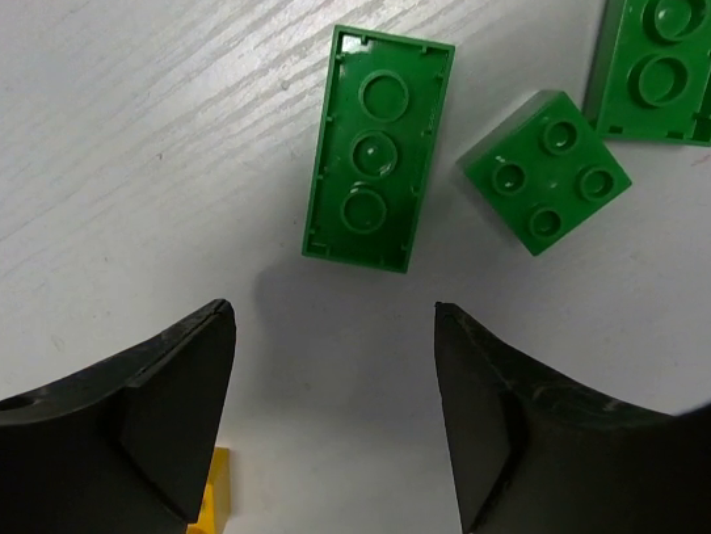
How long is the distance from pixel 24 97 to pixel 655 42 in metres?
0.181

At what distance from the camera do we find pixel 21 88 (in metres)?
0.152

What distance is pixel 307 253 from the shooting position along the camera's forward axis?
0.495 feet

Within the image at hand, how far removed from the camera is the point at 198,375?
116 millimetres

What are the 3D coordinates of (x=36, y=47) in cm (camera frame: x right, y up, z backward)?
(-9.4, 6.5, -14.8)

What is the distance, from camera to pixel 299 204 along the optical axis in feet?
0.523

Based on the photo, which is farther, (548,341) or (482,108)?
(548,341)

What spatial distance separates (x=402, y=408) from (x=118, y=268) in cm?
10.8

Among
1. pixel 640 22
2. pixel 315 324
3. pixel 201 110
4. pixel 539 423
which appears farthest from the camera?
pixel 315 324

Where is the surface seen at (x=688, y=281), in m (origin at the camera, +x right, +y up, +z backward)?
(0.104, -0.004, -0.160)

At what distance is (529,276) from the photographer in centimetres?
16.3

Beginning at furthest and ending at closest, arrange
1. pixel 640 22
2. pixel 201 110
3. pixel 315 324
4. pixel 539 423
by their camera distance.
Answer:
pixel 315 324 → pixel 201 110 → pixel 640 22 → pixel 539 423

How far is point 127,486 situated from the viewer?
0.081m

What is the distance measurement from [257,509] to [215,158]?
13.6 centimetres

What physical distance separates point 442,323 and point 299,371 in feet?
0.216

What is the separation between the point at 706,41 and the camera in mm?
132

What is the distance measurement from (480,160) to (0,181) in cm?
15.0

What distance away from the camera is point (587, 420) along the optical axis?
0.065 m

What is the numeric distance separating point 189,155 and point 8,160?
0.195 ft

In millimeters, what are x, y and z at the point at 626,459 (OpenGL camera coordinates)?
(25, -18, -47)

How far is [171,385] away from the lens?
0.324ft
